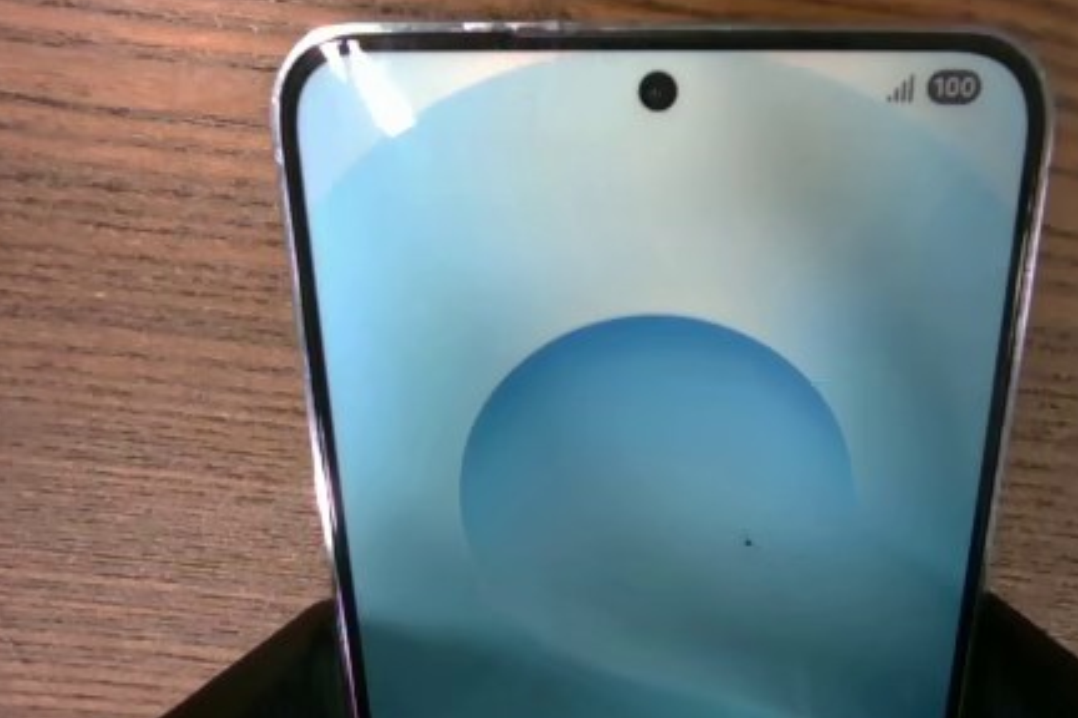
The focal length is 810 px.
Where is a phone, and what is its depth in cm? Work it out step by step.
Pixel: (665, 235)
Endpoints: (310, 413), (1009, 413)
Size in pixels = 1009 − 310 = 699 px
Actual size ≈ 6.8 cm
Depth = focal length × actual size ÷ size in pixels = 810 × 6.8 ÷ 699 = 7.9 cm
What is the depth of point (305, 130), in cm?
7.0
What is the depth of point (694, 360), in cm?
7.5
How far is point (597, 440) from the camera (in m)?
0.077
